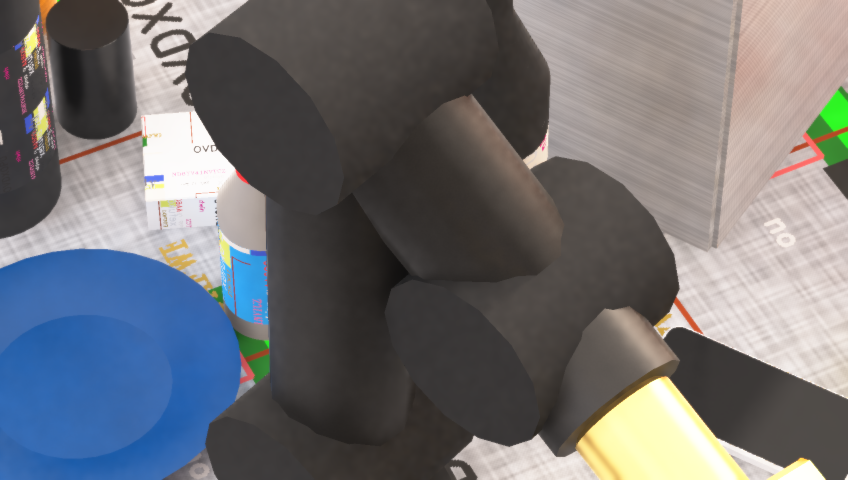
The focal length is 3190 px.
The cylinder @ <91, 67> — depth? Around 1.96 m
How far is the surface at <797, 454> from where the picture was taken? Around 1.84 m
If I'm looking through this camera, how far away is the surface at <845, 6>? Around 1.98 m
depth from camera for the surface at <185, 393> Around 1.87 m
Report the point-to-point distance between the surface at <19, 431> and the cylinder @ <91, 67>. Around 0.25 m
Estimate depth: the surface at <552, 63>. Around 1.91 m
Tell me the distance from the camera to the surface at <520, 145>. Around 1.79 m
Checking: how far is the surface at <284, 417> from my camera right now? Around 1.67 m
